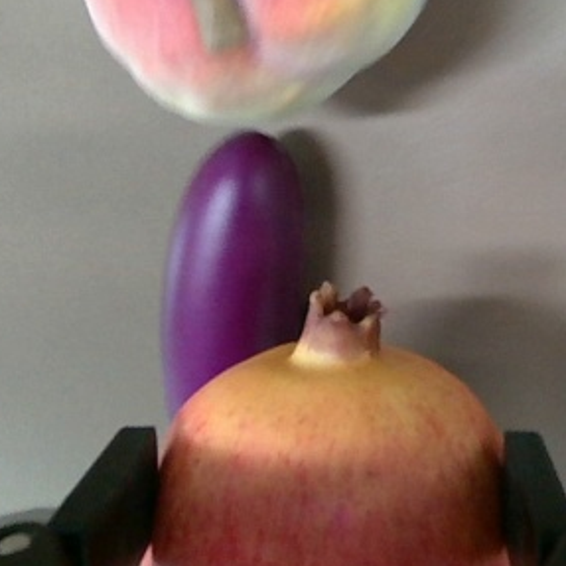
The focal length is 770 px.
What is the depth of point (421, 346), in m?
0.227
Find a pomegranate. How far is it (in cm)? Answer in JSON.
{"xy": [330, 521], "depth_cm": 12.5}
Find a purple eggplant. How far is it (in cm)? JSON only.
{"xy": [233, 300], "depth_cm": 20.0}
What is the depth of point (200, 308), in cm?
20.1
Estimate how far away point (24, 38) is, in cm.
25.8
